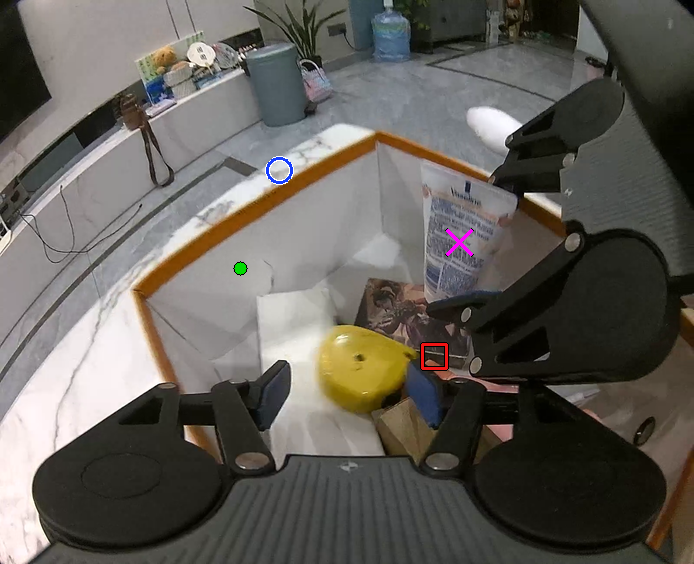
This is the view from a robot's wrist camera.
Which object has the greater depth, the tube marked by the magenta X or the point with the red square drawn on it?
the point with the red square drawn on it
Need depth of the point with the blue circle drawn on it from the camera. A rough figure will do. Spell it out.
four hundred twenty-three millimetres
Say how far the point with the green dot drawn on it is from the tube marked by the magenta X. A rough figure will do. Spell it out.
one hundred forty-six millimetres
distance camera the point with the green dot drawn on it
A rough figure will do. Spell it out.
two hundred nineteen millimetres
